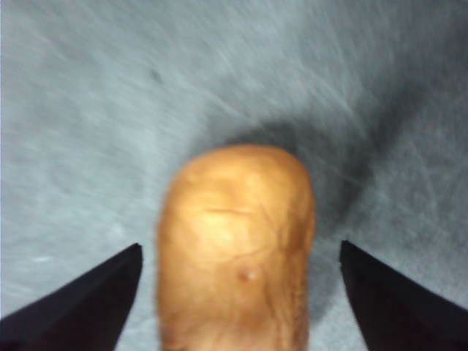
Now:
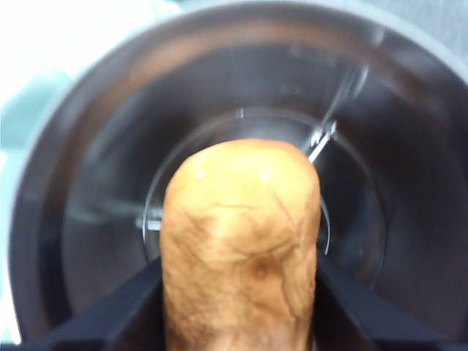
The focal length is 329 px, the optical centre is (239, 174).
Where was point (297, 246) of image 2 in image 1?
moved
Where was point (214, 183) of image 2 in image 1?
moved
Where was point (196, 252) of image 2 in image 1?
moved
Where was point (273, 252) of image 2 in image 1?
moved
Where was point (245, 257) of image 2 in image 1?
moved
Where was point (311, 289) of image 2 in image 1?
on the gripper
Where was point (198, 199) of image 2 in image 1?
moved
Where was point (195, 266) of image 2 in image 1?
moved
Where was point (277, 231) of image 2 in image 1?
moved
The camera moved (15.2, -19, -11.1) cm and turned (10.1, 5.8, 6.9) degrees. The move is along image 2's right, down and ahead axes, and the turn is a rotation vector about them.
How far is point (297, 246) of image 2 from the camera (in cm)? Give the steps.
Match in image 1: it moved, so can't triangulate
Depth by eye ≈ 8.2 cm
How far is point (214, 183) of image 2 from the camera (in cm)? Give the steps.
Match in image 1: it moved, so can't triangulate
Depth by eye ≈ 8.3 cm
